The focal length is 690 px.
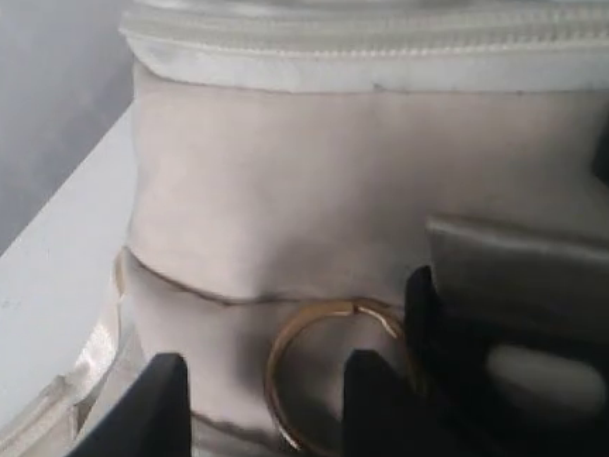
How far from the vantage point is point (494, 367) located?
0.372ft

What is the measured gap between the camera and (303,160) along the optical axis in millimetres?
124

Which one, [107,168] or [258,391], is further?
[107,168]

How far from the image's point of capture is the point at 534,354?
0.11 m

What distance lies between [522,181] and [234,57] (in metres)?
0.05

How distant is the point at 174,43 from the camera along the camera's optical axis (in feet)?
0.41

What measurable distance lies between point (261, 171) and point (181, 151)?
0.69 inches

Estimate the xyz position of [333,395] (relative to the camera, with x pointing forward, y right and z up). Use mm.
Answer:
(123, 5, -29)

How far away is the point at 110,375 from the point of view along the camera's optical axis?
0.30m

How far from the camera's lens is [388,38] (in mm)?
108

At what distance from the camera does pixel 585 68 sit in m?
0.10

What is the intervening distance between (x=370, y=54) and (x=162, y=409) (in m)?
0.06

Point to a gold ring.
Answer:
(271, 387)

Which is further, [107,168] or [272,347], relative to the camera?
[107,168]

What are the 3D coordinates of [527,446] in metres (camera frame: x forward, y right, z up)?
(0.112, 0.034, -0.034)

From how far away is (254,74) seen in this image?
0.397ft

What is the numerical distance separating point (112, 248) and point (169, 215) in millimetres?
286

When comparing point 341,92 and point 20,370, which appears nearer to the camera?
point 341,92
